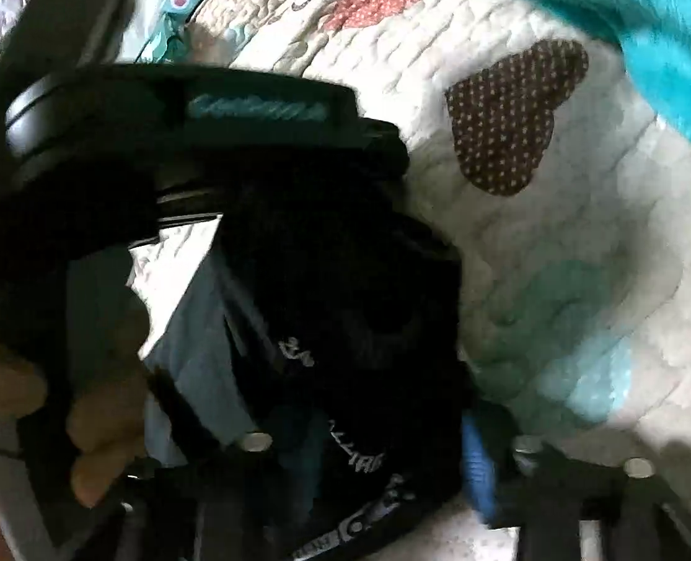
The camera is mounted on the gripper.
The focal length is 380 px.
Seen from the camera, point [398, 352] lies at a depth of 119 mm.
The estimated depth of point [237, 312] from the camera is 137 mm.
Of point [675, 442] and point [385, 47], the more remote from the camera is point [385, 47].
